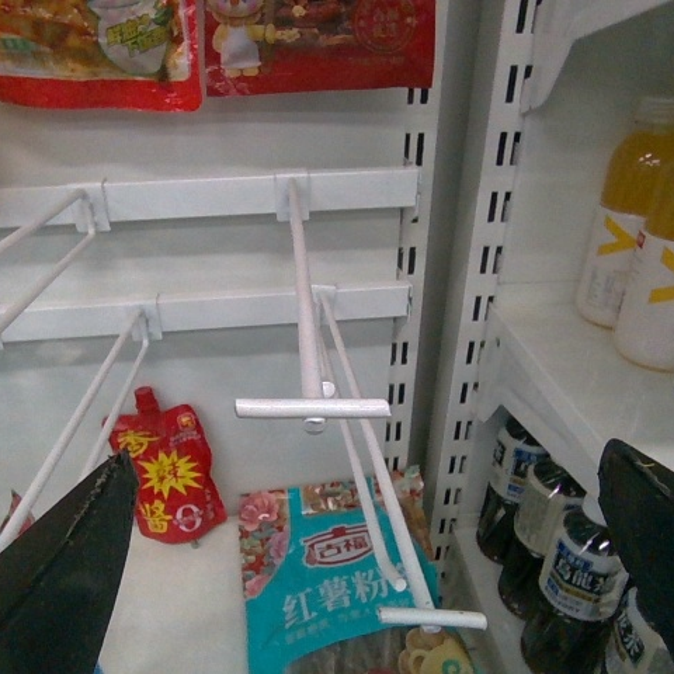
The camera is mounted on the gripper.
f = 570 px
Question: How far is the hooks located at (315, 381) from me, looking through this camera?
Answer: around 0.161m

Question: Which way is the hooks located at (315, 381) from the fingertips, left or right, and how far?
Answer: 0.008m to the left

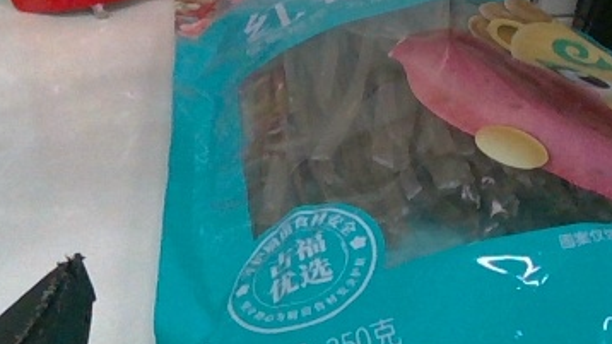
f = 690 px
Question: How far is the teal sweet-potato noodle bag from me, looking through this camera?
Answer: around 0.179m

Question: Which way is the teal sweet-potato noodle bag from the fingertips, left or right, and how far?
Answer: 0.032m to the right

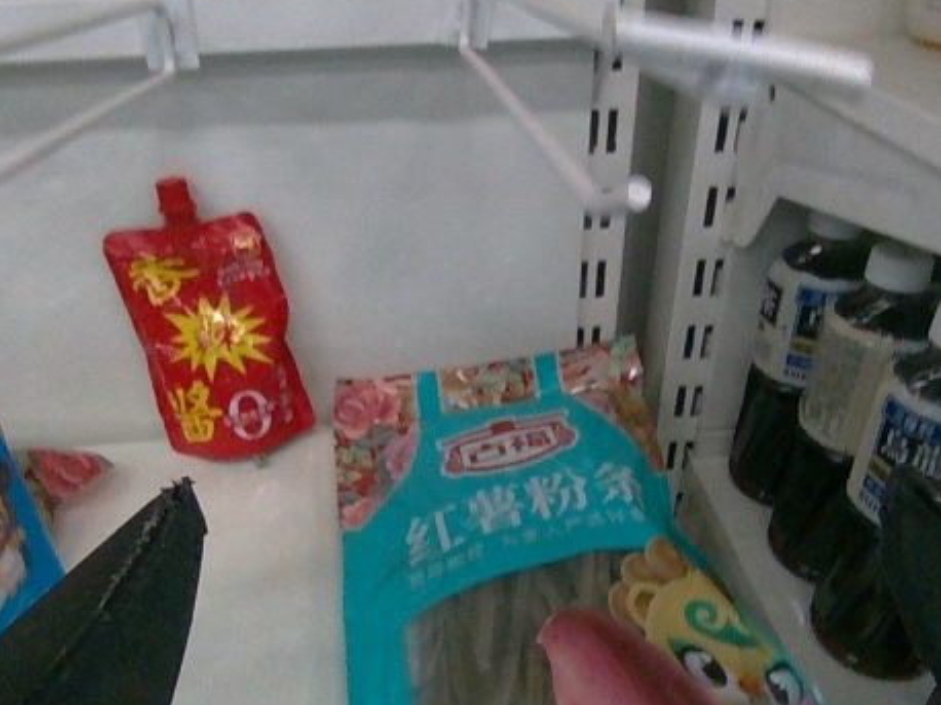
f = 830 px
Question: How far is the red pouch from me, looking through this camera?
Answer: around 0.494m

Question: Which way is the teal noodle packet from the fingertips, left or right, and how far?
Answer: 0.038m to the right

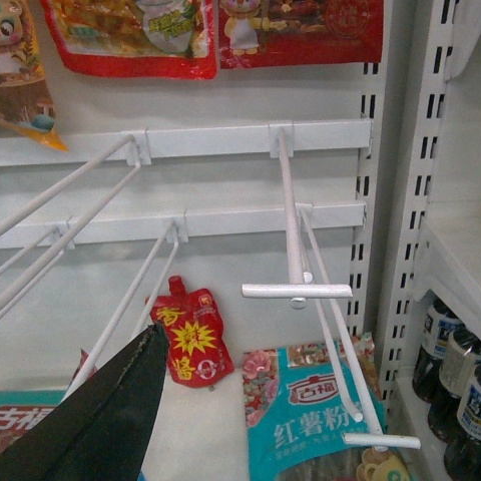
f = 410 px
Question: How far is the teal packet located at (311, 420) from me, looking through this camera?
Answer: around 0.497m

